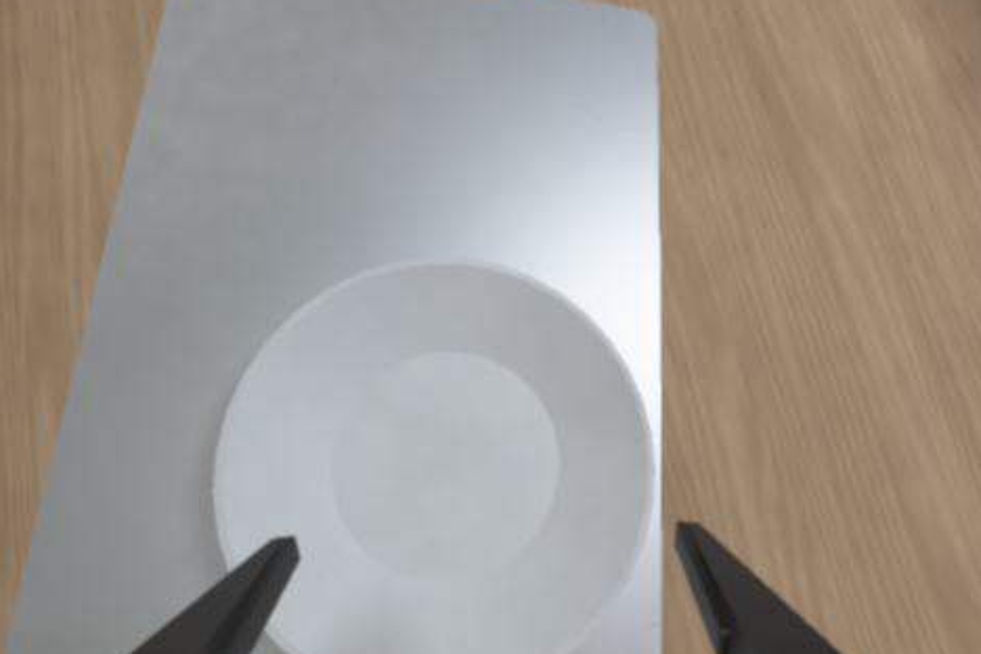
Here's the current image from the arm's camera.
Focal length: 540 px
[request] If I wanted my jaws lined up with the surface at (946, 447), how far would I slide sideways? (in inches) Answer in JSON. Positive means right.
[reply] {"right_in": 9.0}
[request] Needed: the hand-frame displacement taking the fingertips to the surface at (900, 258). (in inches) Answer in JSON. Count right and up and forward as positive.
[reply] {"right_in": 8.7, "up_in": 0.6, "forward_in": 8.1}
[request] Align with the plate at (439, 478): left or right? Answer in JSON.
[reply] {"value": "left"}
